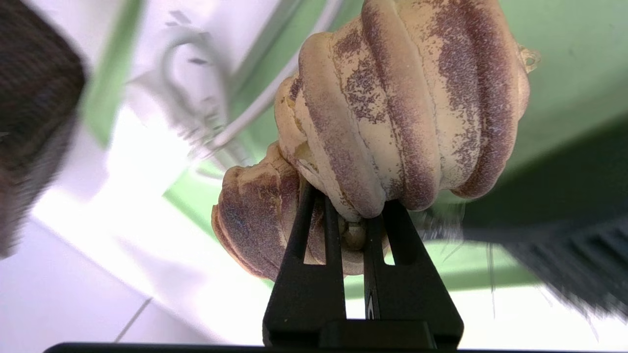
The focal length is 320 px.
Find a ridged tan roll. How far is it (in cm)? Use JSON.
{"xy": [402, 101], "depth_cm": 7.6}
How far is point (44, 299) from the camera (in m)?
0.525
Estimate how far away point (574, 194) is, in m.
0.121
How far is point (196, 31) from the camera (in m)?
0.137
